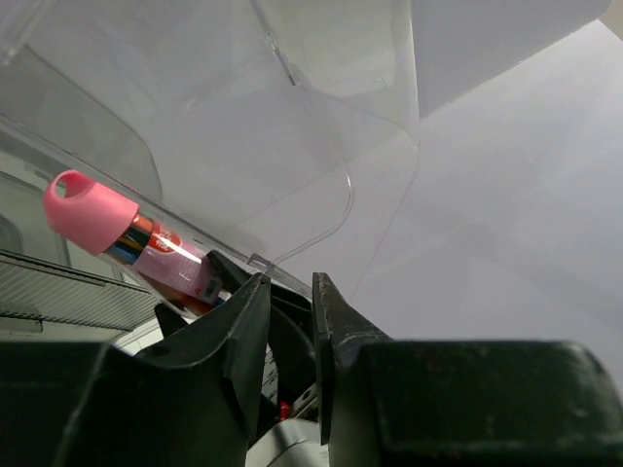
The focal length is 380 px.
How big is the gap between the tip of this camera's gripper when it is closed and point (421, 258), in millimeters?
625

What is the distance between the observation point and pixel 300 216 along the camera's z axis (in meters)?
0.81

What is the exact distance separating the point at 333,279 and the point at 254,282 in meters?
0.65

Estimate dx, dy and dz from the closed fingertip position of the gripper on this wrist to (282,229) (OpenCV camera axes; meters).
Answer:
(-0.040, -0.034, 0.660)

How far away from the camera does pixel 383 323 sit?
2.358ft

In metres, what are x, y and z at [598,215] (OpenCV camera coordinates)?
(0.520, -0.038, 0.668)

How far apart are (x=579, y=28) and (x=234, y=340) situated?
99.3 centimetres

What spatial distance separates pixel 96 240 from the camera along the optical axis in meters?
0.22

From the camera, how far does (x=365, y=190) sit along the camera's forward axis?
79.6 cm

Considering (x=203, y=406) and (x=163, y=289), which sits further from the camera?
(x=163, y=289)

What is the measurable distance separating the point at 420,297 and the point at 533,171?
1.053ft

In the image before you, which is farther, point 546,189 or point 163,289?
point 546,189

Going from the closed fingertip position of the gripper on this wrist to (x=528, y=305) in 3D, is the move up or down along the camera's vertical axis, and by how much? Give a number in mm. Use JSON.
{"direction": "down", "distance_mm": 103}

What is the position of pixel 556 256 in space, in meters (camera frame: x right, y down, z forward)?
(0.445, 0.034, 0.668)

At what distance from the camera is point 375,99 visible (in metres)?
0.63

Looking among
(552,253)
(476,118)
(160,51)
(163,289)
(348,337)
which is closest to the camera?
(348,337)

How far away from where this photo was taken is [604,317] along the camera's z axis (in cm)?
62.6

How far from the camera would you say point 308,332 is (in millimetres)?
230

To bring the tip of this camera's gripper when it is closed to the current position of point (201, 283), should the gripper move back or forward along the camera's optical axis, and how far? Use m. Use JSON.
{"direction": "forward", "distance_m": 0.106}

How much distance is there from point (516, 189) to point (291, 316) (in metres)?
0.64

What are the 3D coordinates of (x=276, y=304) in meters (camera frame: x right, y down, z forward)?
(-0.017, 0.043, 0.247)

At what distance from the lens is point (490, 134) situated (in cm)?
75.6

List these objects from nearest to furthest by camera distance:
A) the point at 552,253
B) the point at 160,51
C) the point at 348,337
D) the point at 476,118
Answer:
the point at 348,337, the point at 160,51, the point at 552,253, the point at 476,118

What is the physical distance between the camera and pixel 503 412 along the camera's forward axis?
30 millimetres

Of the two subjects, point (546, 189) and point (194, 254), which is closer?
point (194, 254)

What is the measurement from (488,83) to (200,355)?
0.89 meters

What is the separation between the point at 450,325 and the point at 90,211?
0.63 metres
